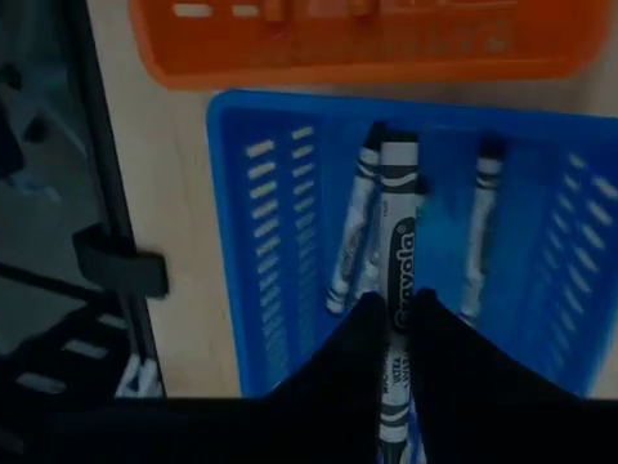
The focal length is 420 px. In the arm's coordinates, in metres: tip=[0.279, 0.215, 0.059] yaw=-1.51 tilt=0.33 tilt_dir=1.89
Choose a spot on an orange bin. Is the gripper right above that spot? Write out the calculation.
Orange bin: at (216, 44)
Spot straight below the gripper: (435, 213)
Error right in the image ~ -0.062 m
Error up in the image ~ 0.061 m
Image right, in the arm's axes = (cos(yaw), sin(yaw)) = (cos(-1.51), sin(-1.51)) = (0.061, -0.998)
Image up, in the arm's axes = (-sin(yaw), cos(yaw)) = (0.998, 0.061)
Move = error right * image right + error up * image up = -0.062 * (0.061, -0.998) + 0.061 * (0.998, 0.061) = (0.057, 0.066) m
Goal = tip + move = (0.279, 0.215) + (0.057, 0.066) = (0.336, 0.281) m
Distance to move = sqrt(0.057**2 + 0.066**2) = 0.087 m
Lined up (within 0.02 m)? 0.087 >= 0.02, so no
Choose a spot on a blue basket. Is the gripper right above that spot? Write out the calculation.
Blue basket: at (589, 163)
Spot straight below the gripper: (435, 213)
Error right in the image ~ 0.046 m
Error up in the image ~ 0.030 m
Image right, in the arm's axes = (cos(yaw), sin(yaw)) = (cos(-1.51), sin(-1.51)) = (0.061, -0.998)
Image up, in the arm's axes = (-sin(yaw), cos(yaw)) = (0.998, 0.061)
Move = error right * image right + error up * image up = 0.046 * (0.061, -0.998) + 0.030 * (0.998, 0.061) = (0.033, -0.044) m
Goal = tip + move = (0.279, 0.215) + (0.033, -0.044) = (0.312, 0.171) m
Distance to move = sqrt(0.033**2 + (-0.044)**2) = 0.055 m
Lined up (within 0.02 m)? 0.055 >= 0.02, so no
